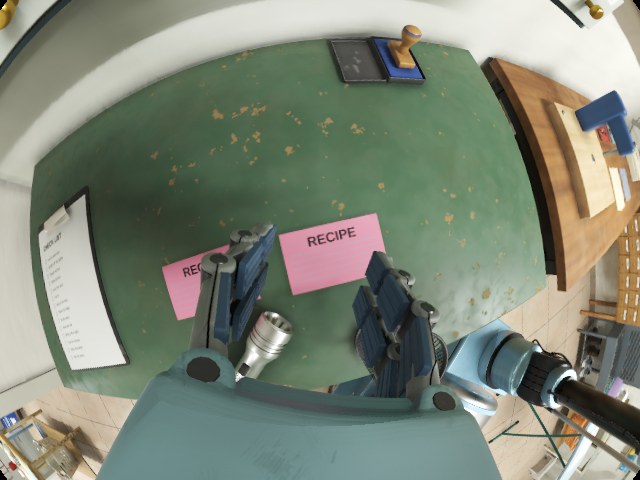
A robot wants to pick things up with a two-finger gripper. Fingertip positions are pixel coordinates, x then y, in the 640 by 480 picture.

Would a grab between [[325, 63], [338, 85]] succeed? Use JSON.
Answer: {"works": false, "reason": "misses"}

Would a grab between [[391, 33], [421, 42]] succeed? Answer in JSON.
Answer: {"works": true}

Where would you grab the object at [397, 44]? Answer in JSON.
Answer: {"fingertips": [[398, 31], [415, 52]]}

